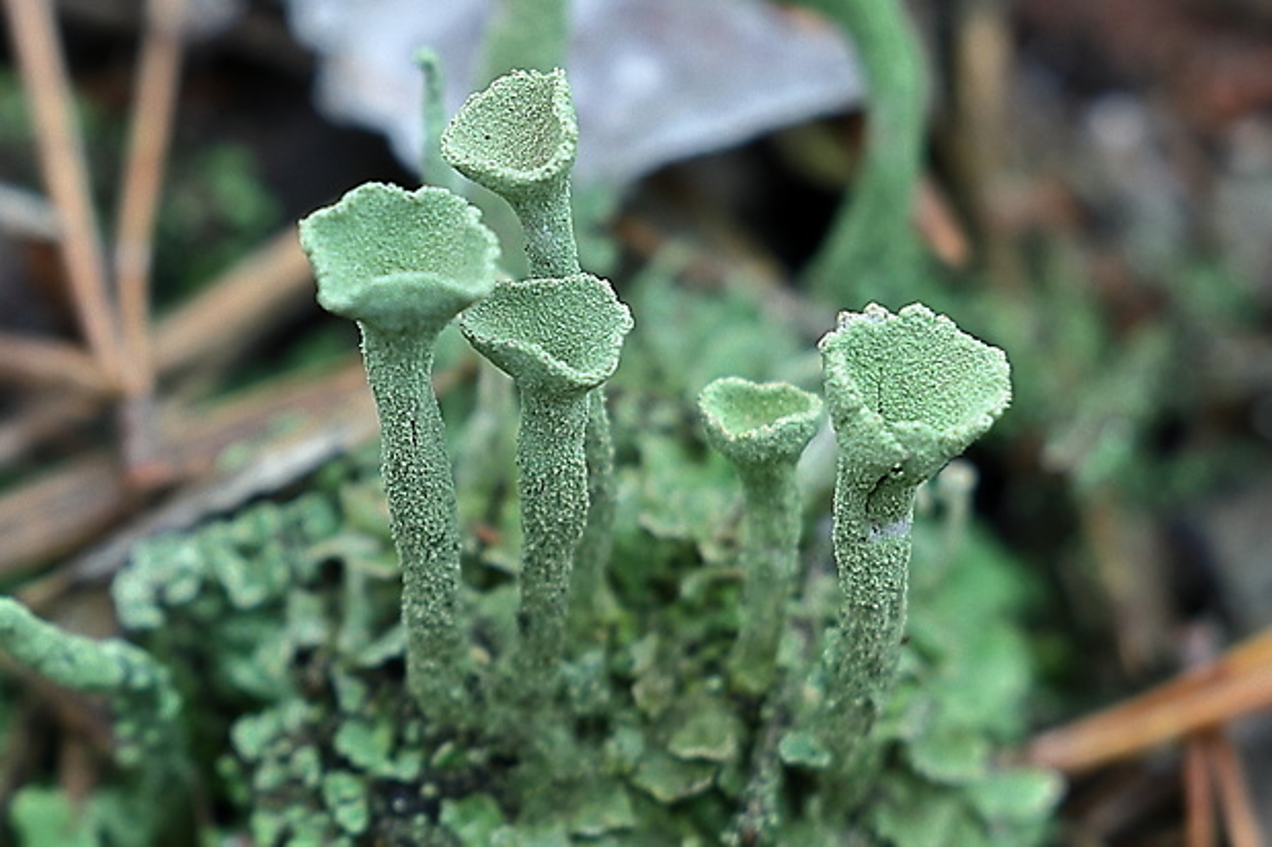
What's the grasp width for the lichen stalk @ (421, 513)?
0.2 cm
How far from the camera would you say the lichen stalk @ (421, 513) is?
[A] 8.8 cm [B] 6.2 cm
B
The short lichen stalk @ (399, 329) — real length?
1.5 cm
